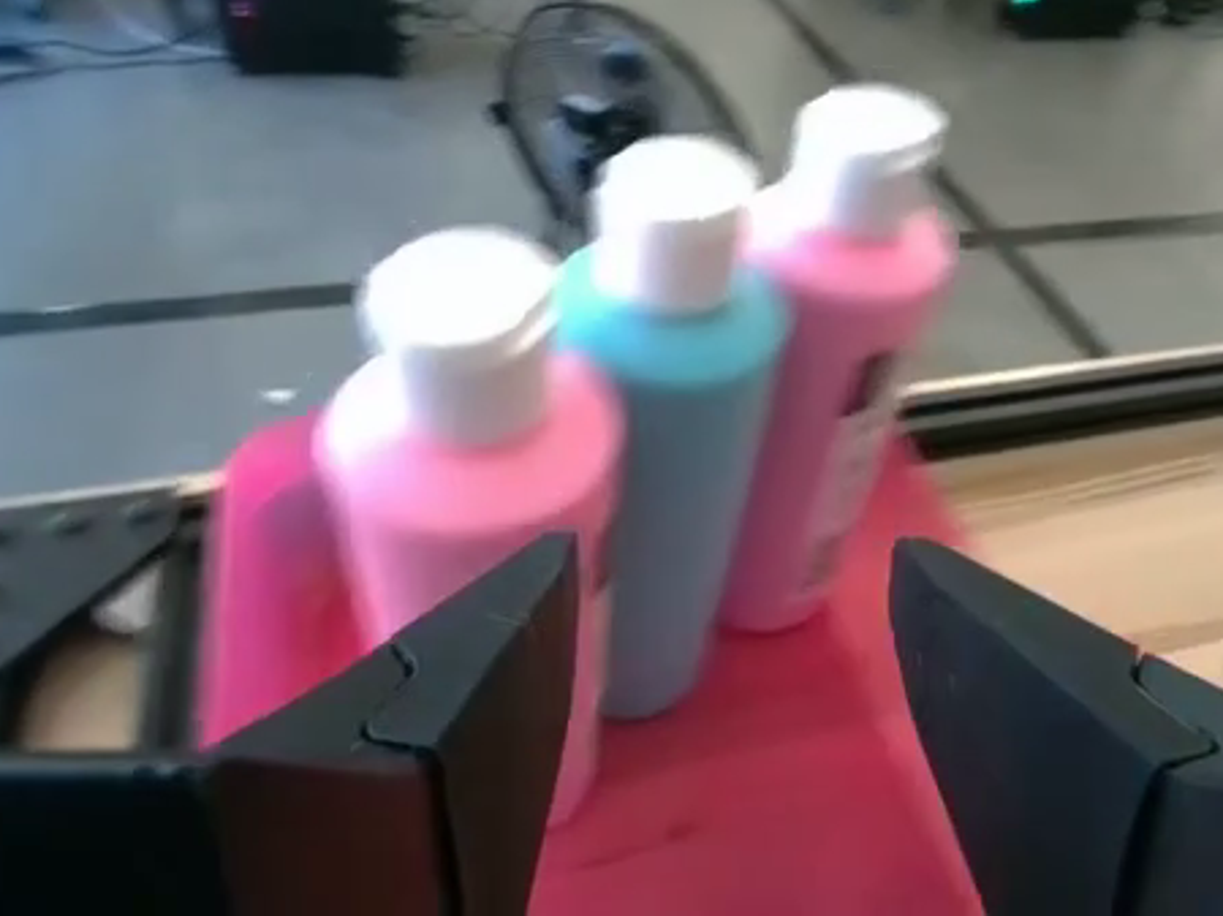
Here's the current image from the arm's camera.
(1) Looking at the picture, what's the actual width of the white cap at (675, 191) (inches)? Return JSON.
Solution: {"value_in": 1.1}
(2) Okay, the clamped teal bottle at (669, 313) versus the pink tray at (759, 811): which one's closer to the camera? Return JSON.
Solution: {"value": "clamped teal bottle"}
